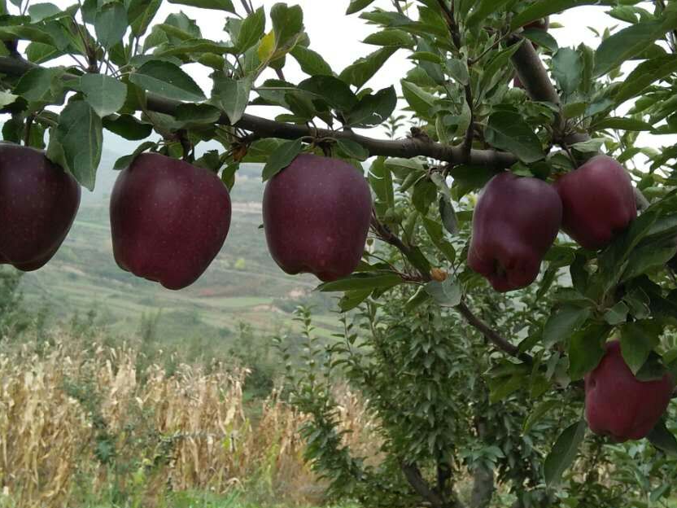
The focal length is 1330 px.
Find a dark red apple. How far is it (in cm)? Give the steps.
Location: (168, 219)
Edge pixels: (166, 158), (172, 289)
Apparent size = √((172 − 166)² + (289 − 158)²) = 131 px
True size ≈ 8.5 cm
Distance from the camera = focal length × true size ÷ apparent size = 1330 × 8.5 ÷ 131 = 86.3 cm
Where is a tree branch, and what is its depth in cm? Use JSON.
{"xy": [297, 132], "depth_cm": 86.8}
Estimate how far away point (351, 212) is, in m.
0.89
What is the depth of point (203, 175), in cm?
86.0
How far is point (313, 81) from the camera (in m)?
0.84
